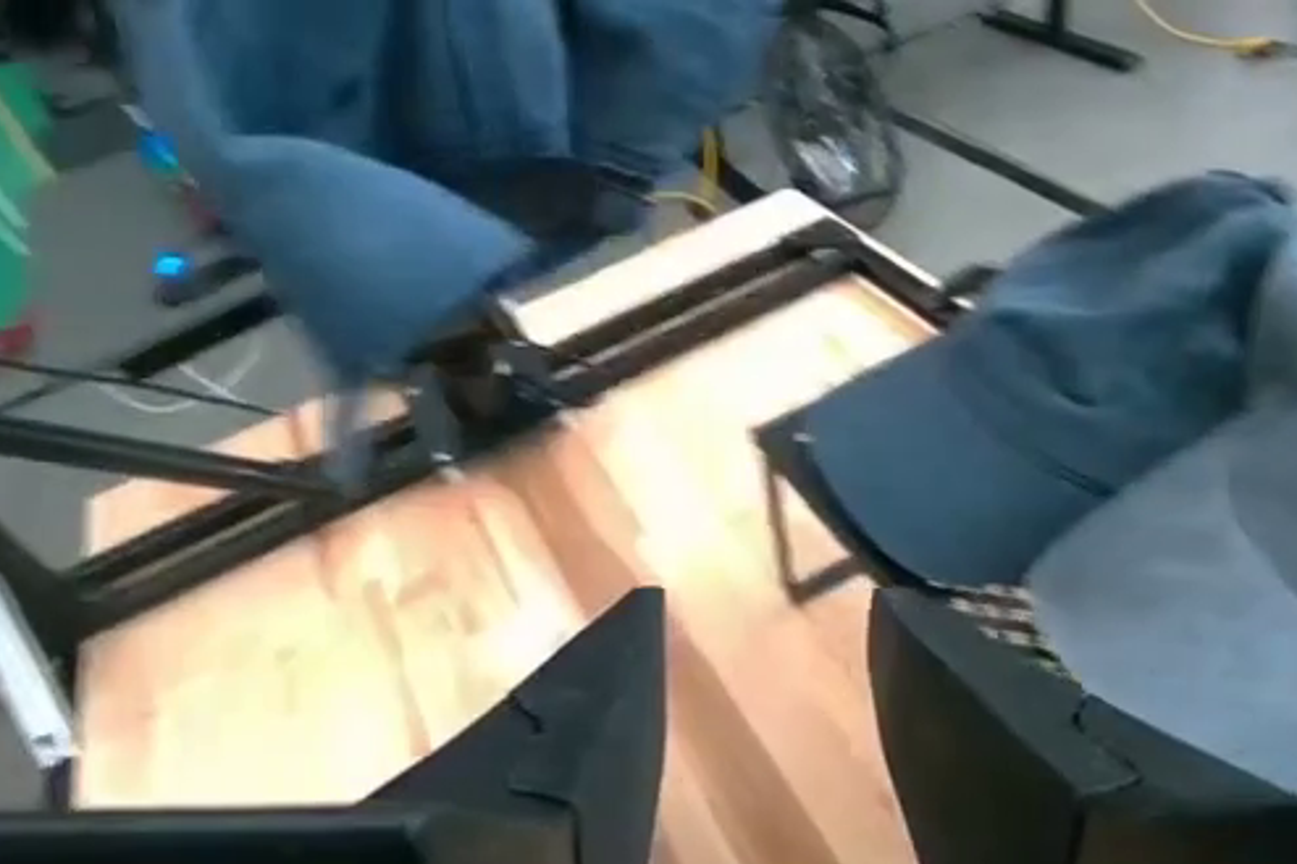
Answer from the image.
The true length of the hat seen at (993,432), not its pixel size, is 217 millimetres.
